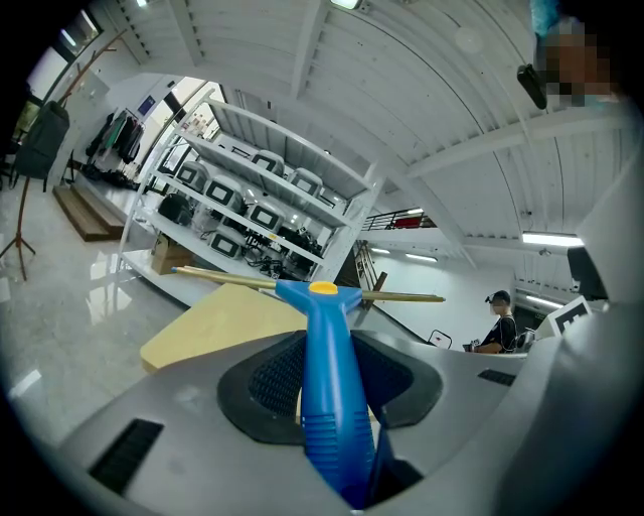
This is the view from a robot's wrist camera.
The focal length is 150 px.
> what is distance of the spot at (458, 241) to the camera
8.3 feet
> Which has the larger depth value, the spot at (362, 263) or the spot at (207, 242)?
the spot at (362, 263)
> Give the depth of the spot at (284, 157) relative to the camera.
5.0 feet
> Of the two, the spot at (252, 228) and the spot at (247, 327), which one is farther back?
the spot at (252, 228)
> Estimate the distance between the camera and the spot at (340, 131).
5.5 feet
